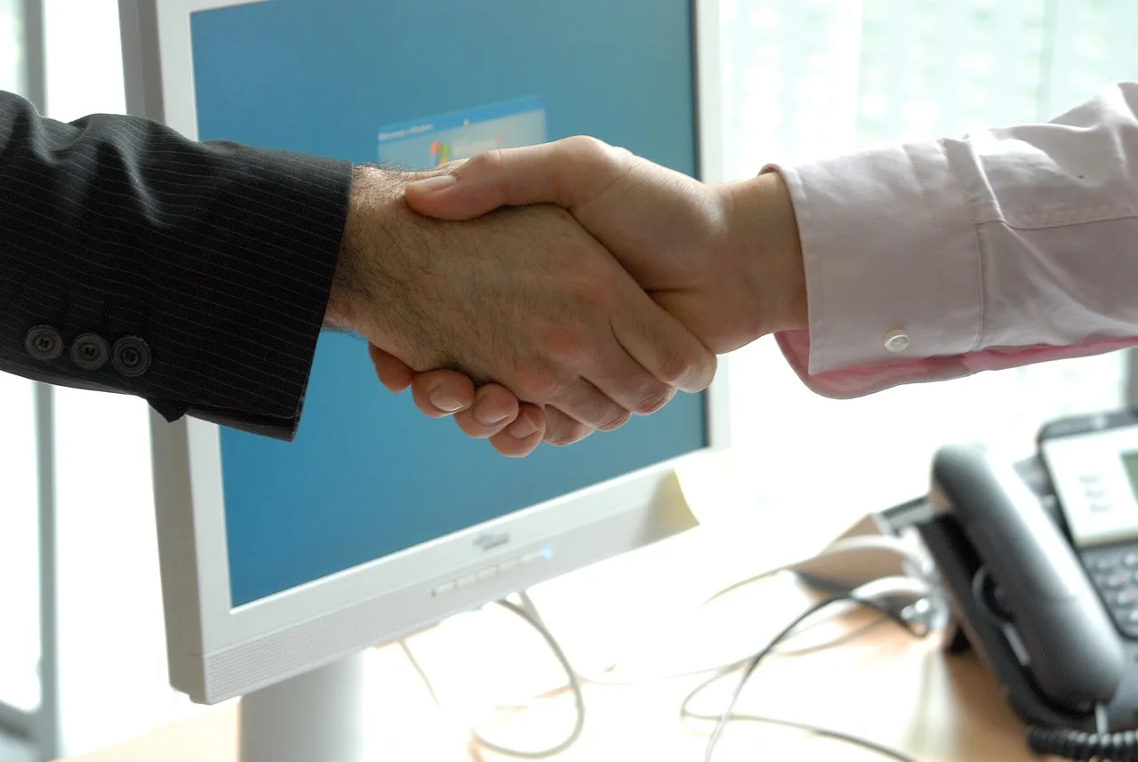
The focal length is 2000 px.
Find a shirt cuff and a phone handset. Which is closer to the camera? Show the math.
Shirt cuff: pixel (885, 268), depth ≈ 103.2 cm
Phone handset: pixel (1032, 577), depth ≈ 118.0 cm
Depths: 103.2 < 118.0
Closer to the camera: shirt cuff
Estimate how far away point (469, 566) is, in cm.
108.4
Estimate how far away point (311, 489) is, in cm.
102.1
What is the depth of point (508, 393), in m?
1.064
